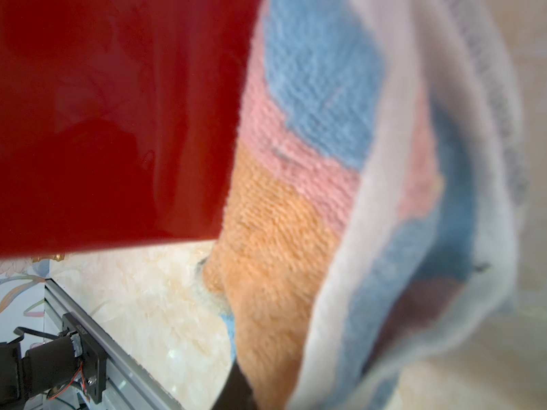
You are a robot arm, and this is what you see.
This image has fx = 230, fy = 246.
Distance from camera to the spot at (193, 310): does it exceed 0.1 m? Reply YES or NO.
YES
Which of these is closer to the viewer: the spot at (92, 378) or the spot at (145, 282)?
the spot at (145, 282)
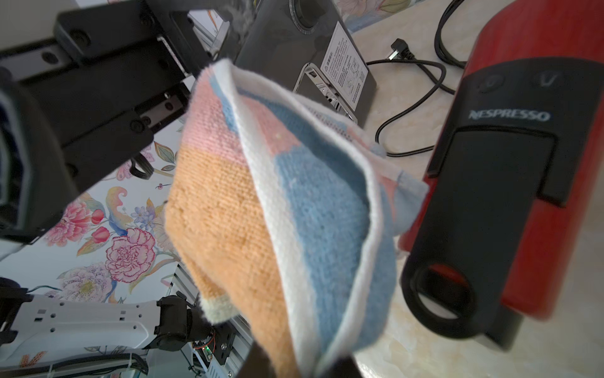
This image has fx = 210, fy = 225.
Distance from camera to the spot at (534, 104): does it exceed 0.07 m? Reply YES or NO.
YES
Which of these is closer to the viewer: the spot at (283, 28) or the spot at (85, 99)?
the spot at (85, 99)
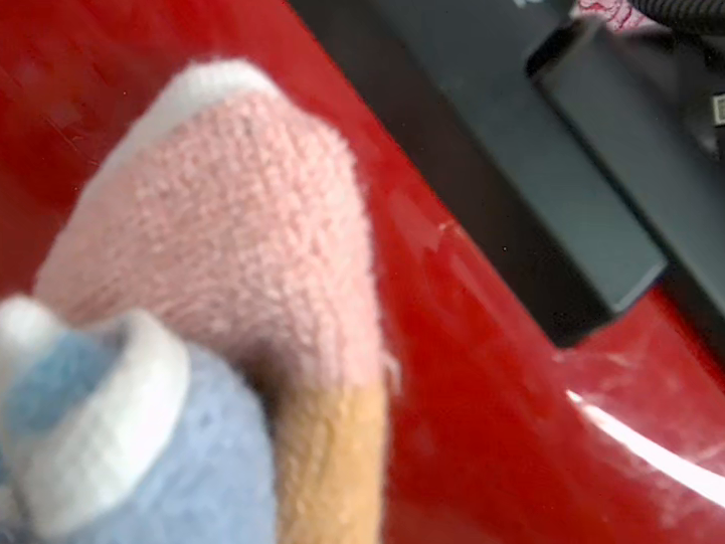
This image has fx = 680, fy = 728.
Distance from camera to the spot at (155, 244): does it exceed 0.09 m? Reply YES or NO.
NO
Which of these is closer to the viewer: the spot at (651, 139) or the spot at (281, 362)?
the spot at (281, 362)
